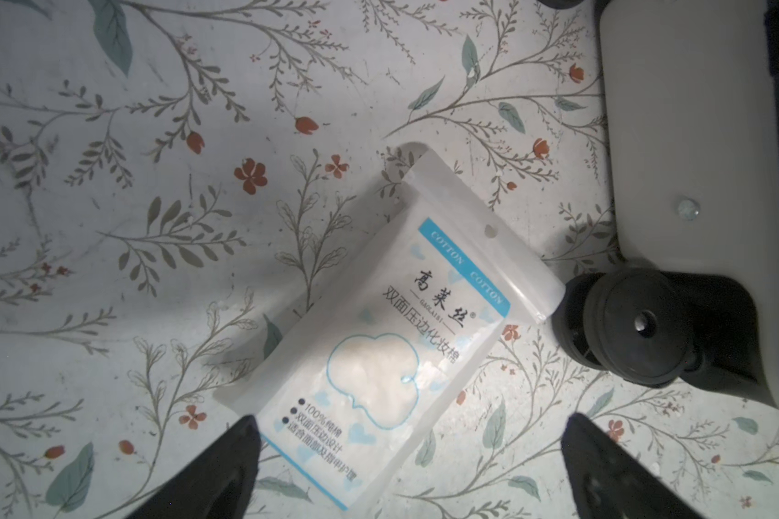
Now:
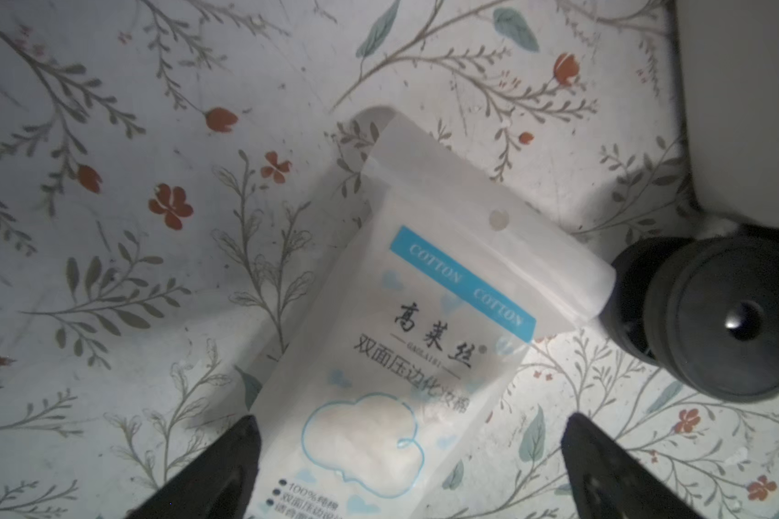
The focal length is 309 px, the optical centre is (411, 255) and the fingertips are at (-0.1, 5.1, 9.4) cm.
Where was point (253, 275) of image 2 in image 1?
[299, 241]
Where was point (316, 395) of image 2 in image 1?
[347, 326]
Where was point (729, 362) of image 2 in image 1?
[636, 350]
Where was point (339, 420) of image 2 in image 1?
[360, 351]
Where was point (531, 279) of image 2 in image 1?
[508, 279]
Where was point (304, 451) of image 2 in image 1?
[326, 373]
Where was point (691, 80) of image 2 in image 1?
[616, 171]
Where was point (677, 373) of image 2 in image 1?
[603, 356]
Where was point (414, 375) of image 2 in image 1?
[422, 324]
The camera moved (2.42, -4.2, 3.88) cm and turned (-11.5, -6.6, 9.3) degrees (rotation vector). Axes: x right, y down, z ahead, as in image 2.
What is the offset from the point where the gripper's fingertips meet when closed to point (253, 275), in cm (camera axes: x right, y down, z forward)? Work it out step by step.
Match in image 1: (299, 241)
Lens distortion: small
With the camera's turn undone = (299, 241) rotated by (11.5, 6.6, -9.3) degrees = (330, 195)
Disparity in y = 195 - 275 = -80 px
Pixels from centre = 195 - 255 = -60 px
Depth = (focal length * move down - pixels from centre * move ahead) / disparity = (309 * (-4.2) - (-60) * 3.88) / (-80) = (-1297.8 - (-232.8)) / (-80) = -1065 / (-80) = 13.3 cm
Right of the camera = (x - centre x) * depth / focal length = (253 - 411) * 13.3 / 309 = -6.8 cm
Down from the camera = (y - centre y) * depth / focal length = (275 - 255) * 13.3 / 309 = 0.9 cm
Offset = (right, down, depth) - fingertips = (-6.8, 0.9, 13.3) - (-0.1, 5.1, 9.4) = (-6.7, -4.2, 3.9) cm
Between the fingers? no
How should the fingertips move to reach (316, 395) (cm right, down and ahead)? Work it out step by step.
Match in image 1: (347, 326)
Lens distortion: small
With the camera's turn undone = (347, 326) rotated by (11.5, 6.6, -9.3) degrees = (391, 269)
Disparity in y = 269 - 395 = -126 px
Pixels from centre = 269 - 255 = 14 px
Depth = (focal length * move down - pixels from centre * move ahead) / disparity = (309 * (-4.2) - 14 * 3.88) / (-126) = (-1297.8 - 54.32) / (-126) = -1352.12 / (-126) = 10.7 cm
Right of the camera ≈ -3.3 cm
Down from the camera ≈ 4.5 cm
Offset = (right, down, depth) - fingertips = (-3.3, 4.5, 10.7) - (-0.1, 5.1, 9.4) = (-3.2, -0.6, 1.3) cm
Between the fingers? maybe
